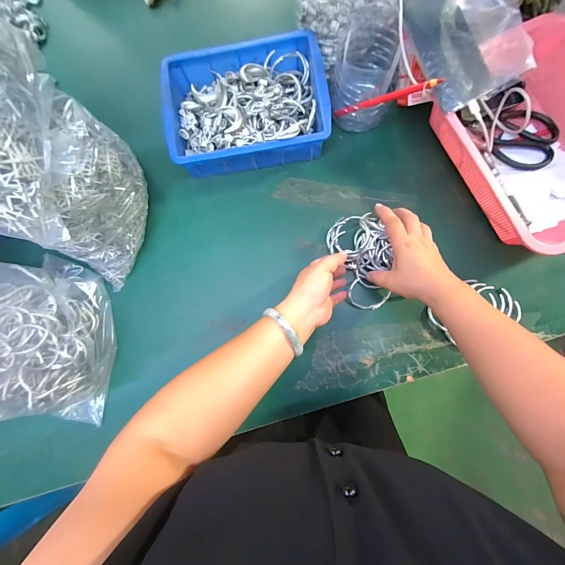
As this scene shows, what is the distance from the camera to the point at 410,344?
1.402 feet

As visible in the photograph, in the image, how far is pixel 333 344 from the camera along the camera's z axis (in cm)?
43.3

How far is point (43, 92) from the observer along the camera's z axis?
281mm

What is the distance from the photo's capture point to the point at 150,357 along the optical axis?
1.487 feet

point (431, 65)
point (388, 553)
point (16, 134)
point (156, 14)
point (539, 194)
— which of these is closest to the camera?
point (388, 553)

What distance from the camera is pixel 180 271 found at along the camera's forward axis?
1.496 ft

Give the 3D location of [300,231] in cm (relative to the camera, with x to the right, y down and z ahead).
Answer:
(2.9, -8.4, 45.3)

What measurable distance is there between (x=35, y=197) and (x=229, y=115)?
0.272 metres

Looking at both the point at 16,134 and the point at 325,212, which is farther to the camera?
the point at 325,212

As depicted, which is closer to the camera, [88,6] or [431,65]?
[431,65]

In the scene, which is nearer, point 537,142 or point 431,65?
point 431,65

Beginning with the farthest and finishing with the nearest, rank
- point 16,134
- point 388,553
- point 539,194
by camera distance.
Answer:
1. point 539,194
2. point 16,134
3. point 388,553

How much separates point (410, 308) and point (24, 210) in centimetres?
48.9

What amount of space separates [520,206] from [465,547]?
43.9 centimetres

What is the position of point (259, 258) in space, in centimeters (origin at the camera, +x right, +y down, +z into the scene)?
(-3.8, -3.9, 45.8)

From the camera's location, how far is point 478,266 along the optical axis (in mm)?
441

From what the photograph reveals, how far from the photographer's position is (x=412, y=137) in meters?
0.448

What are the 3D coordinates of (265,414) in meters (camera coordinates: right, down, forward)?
(-0.025, 0.201, 0.418)

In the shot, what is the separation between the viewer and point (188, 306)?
0.452 m

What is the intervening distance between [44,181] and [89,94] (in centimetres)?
36.0

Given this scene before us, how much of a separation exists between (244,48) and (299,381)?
523 mm

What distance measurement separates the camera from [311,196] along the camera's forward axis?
453 millimetres

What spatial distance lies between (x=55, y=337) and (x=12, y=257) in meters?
0.222
